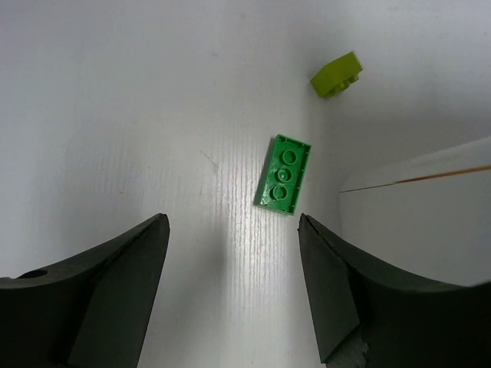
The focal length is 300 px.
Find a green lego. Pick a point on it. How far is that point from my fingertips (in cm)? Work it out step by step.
Where the fingertips would meet: at (232, 221), depth ≈ 14.9 cm
Green lego: at (340, 73), depth ≈ 25.5 cm
Forward = object depth − fingertip depth = 25.5 − 14.9 = 10.6 cm
Right of the fingertips ≈ 8.7 cm
Down from the fingertips ≈ -11.5 cm
Straight-line distance = √(forward² + right² + down²) = √(10.6² + 8.7² + (-11.5)²) = 17.9 cm
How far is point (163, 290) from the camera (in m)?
0.238
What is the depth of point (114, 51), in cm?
25.0
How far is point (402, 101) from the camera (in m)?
0.299
